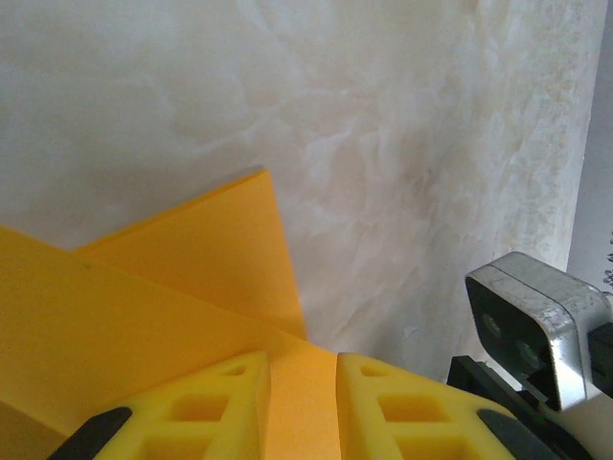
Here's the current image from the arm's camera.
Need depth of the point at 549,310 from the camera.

115mm.

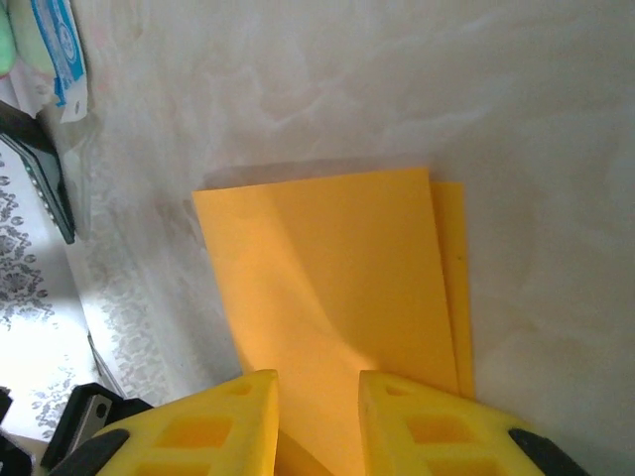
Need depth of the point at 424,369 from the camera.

82mm.

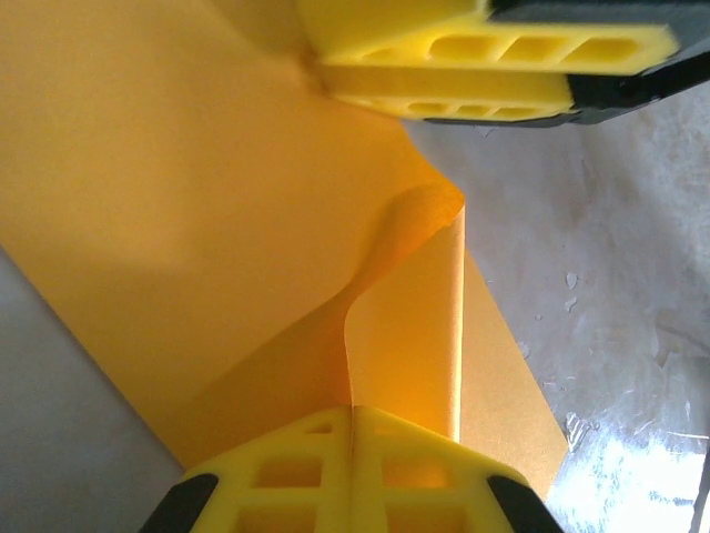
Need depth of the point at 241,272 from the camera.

91mm.

